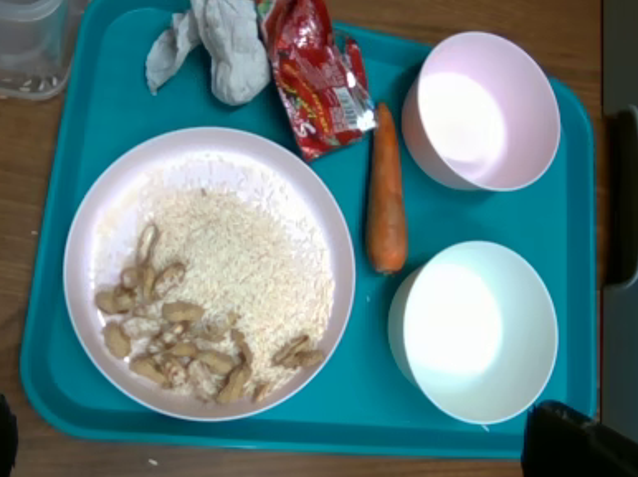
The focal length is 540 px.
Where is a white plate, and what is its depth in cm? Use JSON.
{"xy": [245, 151], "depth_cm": 36.4}
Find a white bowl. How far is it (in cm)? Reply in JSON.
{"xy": [473, 330], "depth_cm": 39.6}
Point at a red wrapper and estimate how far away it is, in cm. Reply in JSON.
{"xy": [319, 71], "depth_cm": 38.6}
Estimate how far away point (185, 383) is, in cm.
33.7
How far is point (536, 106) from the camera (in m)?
0.406
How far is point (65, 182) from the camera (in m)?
0.333
